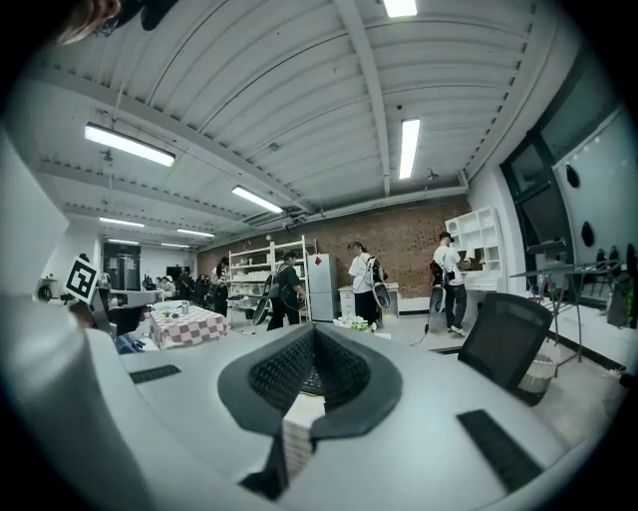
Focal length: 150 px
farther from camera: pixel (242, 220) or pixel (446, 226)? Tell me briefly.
The farther one is pixel (242, 220).
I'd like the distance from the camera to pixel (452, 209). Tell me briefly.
2.66 meters from the camera.
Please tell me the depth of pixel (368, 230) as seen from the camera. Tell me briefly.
Looks like 3.50 meters.
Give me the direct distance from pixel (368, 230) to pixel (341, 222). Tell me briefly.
It comes to 0.72 meters.
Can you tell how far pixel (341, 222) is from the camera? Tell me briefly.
I'd estimate 3.80 meters.
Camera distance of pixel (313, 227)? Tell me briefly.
4.15 meters, roughly.
